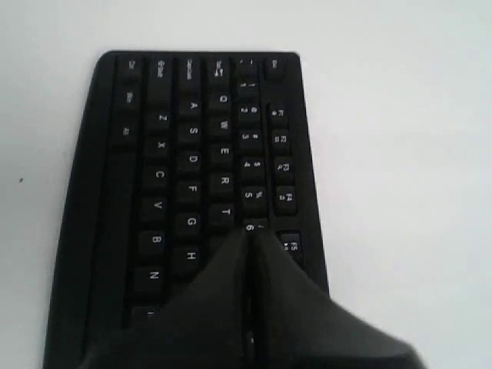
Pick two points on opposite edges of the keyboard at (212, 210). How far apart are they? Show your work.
Physical span: about 14.5 cm
Opposite edges: (64, 210), (317, 210)
Apparent span = 317 - 64 = 253 px
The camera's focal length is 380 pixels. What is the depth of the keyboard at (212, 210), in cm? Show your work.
Distance = focal length * physical span / apparent span = 380 * 14.5 / 253 = 21.8 cm
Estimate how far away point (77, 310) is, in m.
0.193
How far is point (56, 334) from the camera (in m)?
0.189
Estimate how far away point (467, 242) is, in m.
0.248
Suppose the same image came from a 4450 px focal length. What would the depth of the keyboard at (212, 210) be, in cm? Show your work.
Distance = focal length * physical span / apparent span = 4450 * 14.5 / 253 = 255.0 cm
